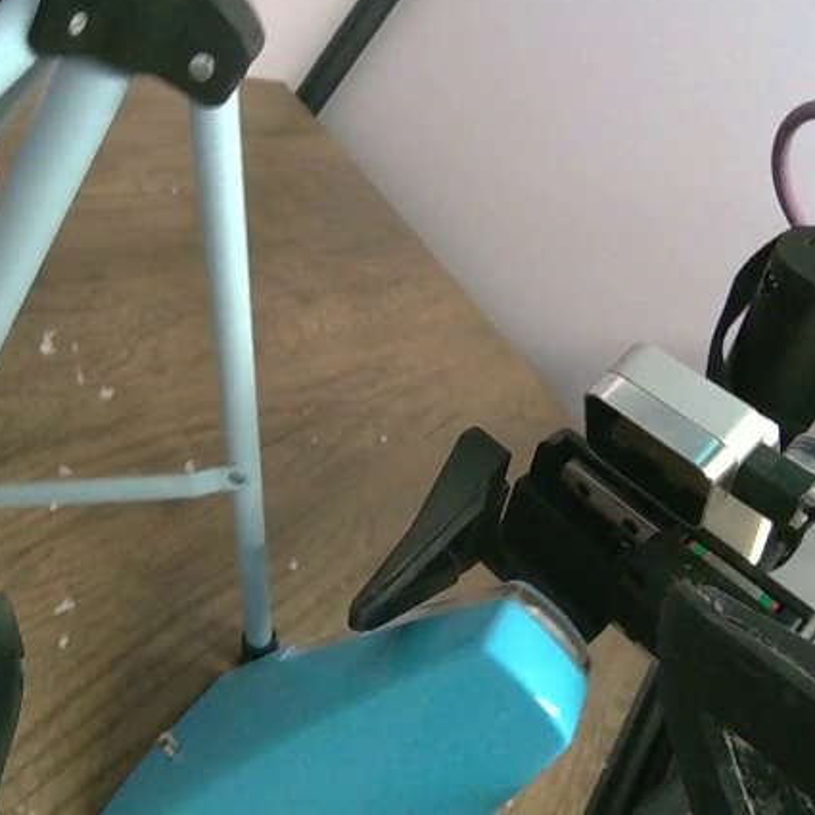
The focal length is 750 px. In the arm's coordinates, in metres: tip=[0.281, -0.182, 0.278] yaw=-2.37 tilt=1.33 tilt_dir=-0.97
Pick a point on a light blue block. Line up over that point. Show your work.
Light blue block: at (430, 714)
Where the gripper would land: below the image
Offset right in the image ≈ 0.100 m
Offset up in the image ≈ 0.048 m
Image right, in the arm's axes = (cos(yaw), sin(yaw)) = (cos(-2.37), sin(-2.37)) = (-0.717, -0.697)
Image up, in the arm's axes = (-sin(yaw), cos(yaw)) = (0.697, -0.717)
Move = offset right · image right + offset up · image up = 0.100 · (-0.717, -0.697) + 0.048 · (0.697, -0.717) = (-0.038, -0.104) m
New position = tip + move = (0.281, -0.182) + (-0.038, -0.104) = (0.243, -0.286) m
Length of the move = √((-0.038)² + (-0.104)²) = 0.111 m
Lined up to begin with (within 0.02 m)? 0.111 ≥ 0.02, so no
